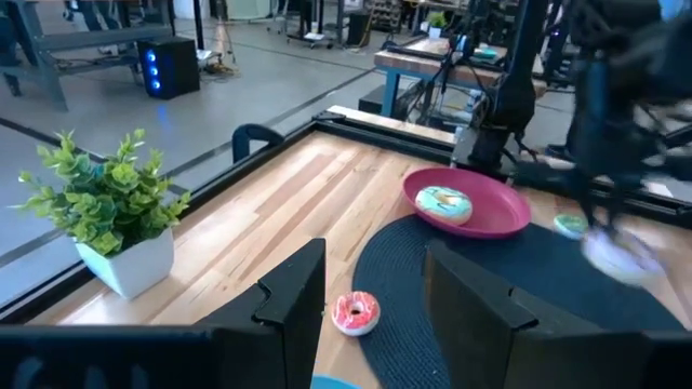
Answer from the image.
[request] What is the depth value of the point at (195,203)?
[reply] 20.3 inches
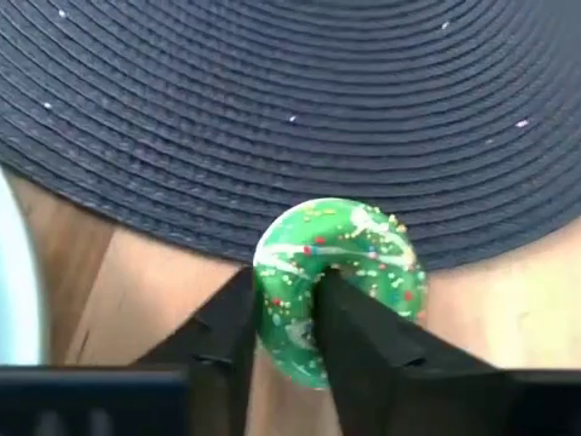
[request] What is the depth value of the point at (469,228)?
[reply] 5.8 inches
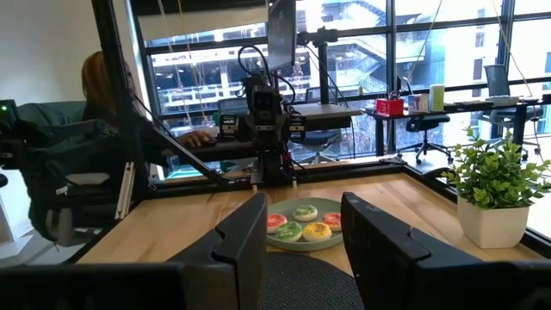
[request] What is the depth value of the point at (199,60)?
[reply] 125.5 inches
